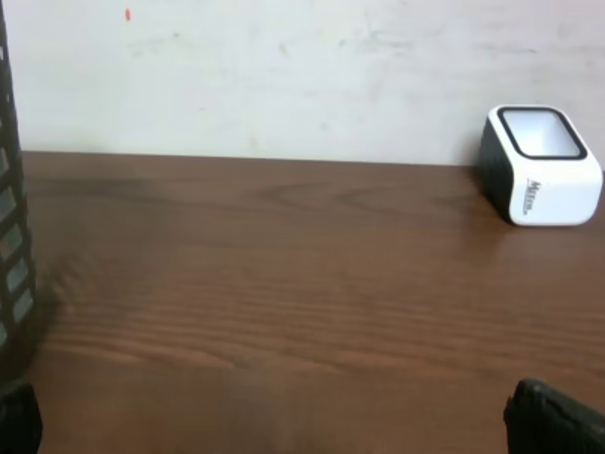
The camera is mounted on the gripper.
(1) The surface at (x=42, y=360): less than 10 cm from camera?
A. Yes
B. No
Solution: B. No
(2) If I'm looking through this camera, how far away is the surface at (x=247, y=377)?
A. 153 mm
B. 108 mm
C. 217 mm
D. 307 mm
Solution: D. 307 mm
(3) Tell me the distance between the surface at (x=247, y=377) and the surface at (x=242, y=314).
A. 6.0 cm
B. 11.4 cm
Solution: A. 6.0 cm
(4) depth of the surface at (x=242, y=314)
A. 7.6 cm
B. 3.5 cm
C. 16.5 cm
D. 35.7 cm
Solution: D. 35.7 cm
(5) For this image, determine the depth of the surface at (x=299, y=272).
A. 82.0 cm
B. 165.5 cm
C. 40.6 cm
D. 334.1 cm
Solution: C. 40.6 cm
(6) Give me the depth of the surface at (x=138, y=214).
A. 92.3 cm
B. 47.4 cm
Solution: B. 47.4 cm
